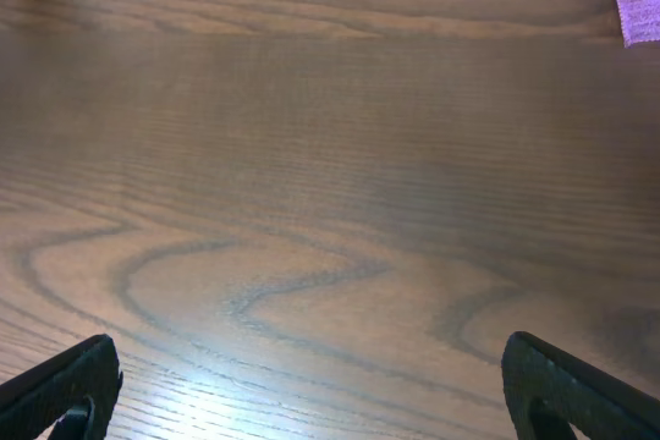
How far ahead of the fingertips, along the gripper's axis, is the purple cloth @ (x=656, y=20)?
approx. 8.5 inches
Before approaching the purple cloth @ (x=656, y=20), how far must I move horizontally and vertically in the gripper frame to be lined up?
right by 9.0 inches, up by 3.2 inches
